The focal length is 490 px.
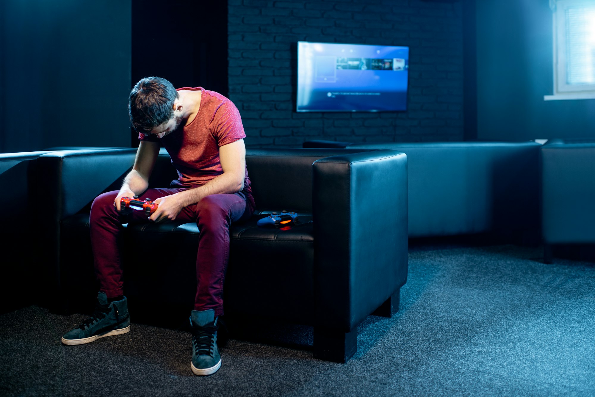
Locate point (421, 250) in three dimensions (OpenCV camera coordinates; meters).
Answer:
(0.81, 0.34, 3.21)

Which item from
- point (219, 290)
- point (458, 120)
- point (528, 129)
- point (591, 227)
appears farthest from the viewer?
point (458, 120)

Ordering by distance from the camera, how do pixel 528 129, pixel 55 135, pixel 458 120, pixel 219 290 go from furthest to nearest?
pixel 458 120 > pixel 528 129 > pixel 55 135 > pixel 219 290

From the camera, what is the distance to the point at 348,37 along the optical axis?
5.28 meters

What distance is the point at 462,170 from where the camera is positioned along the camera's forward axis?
122 inches

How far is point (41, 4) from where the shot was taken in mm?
3477

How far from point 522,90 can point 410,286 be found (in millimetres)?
3275

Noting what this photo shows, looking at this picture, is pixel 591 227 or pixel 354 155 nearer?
pixel 354 155

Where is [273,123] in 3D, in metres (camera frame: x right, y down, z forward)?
(-0.25, -0.79, 5.14)

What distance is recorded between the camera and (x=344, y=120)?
211 inches

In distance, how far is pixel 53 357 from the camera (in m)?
1.60

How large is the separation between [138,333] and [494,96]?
447 cm

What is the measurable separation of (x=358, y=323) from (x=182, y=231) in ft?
2.24

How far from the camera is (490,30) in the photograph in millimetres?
5098

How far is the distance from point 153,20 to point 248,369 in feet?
16.1

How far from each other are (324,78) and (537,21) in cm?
211

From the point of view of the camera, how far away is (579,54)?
4.48m

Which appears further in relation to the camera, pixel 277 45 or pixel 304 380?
pixel 277 45

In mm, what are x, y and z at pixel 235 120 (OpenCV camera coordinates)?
(-232, -293, 1852)

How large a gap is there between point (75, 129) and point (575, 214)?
3410 mm

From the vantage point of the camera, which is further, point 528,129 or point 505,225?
point 528,129

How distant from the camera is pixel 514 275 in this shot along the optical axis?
8.53 ft

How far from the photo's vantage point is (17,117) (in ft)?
11.1
